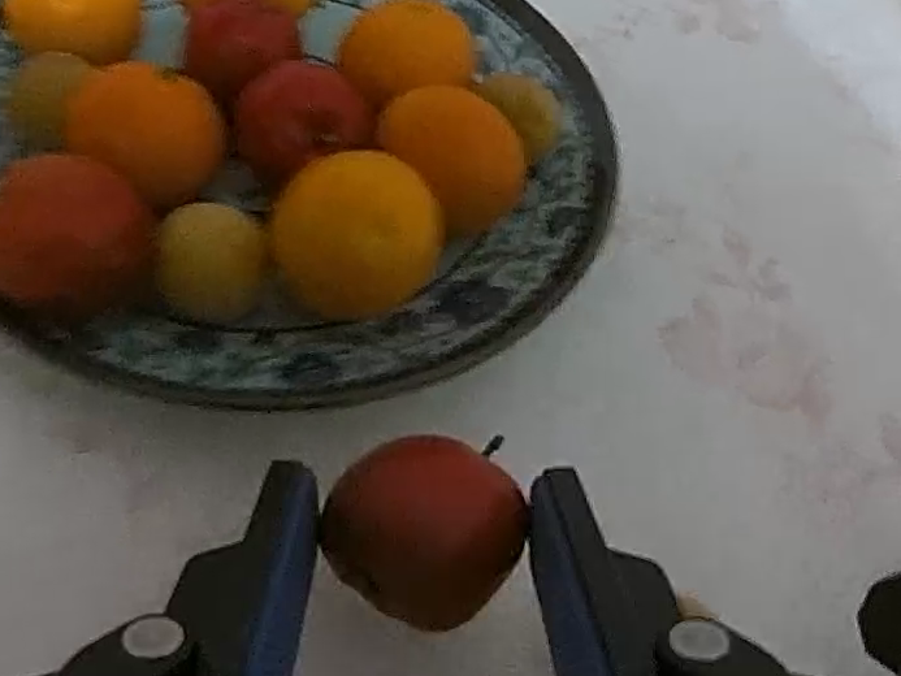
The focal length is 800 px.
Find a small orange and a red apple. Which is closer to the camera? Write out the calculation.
Small orange: pixel (141, 118), depth ≈ 15.3 cm
Red apple: pixel (423, 523), depth ≈ 10.8 cm
Comparison: 10.8 < 15.3
Closer: red apple
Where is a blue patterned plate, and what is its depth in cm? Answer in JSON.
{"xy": [496, 282], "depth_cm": 17.2}
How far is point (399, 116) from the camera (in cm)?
17.0
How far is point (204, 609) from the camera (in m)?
0.084
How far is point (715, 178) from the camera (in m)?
0.225
